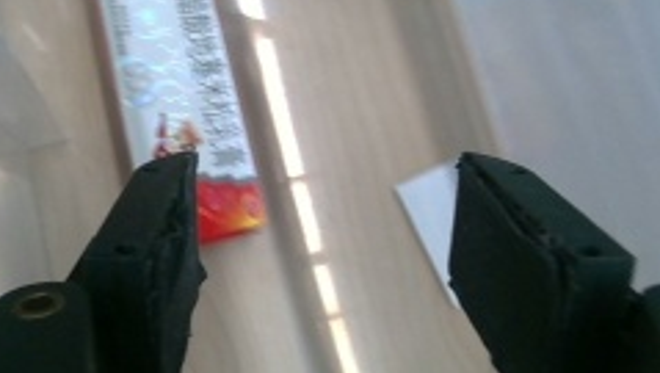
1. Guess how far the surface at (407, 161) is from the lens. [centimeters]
24.8 cm
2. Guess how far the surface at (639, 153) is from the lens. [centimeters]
27.5 cm
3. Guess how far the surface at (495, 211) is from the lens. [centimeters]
8.9 cm
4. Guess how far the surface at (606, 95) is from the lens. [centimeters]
27.7 cm
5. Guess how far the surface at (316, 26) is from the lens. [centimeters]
24.9 cm
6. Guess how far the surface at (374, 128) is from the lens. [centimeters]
24.7 cm
